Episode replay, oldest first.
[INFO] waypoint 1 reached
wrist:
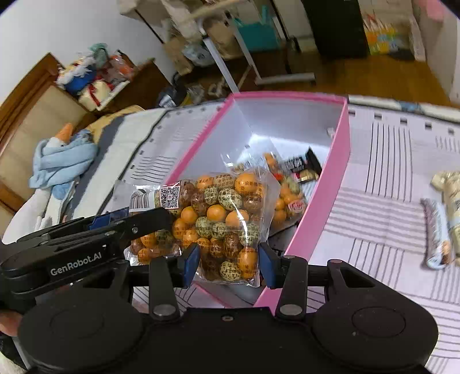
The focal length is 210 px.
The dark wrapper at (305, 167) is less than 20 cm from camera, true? No.
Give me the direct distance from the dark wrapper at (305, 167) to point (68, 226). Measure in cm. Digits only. 32.2
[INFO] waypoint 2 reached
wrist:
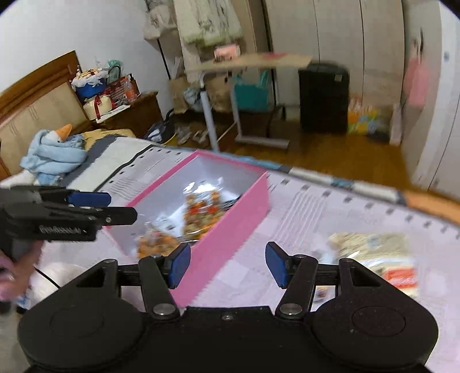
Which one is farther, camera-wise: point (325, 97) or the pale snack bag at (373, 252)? point (325, 97)
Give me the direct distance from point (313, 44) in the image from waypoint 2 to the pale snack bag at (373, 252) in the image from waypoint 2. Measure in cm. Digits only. 150.1
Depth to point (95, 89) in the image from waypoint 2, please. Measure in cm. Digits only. 101.5
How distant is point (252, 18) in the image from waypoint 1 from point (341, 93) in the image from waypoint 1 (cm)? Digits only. 91.4
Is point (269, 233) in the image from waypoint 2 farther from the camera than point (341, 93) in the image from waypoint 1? No.
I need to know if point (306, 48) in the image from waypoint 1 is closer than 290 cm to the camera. Yes.
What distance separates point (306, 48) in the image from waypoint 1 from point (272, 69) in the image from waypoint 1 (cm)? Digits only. 41.6
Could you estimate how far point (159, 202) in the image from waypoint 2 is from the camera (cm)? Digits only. 47.3
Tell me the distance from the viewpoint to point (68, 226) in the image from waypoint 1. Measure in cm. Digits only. 15.7
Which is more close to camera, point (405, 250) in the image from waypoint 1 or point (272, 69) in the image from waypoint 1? point (405, 250) in the image from waypoint 1
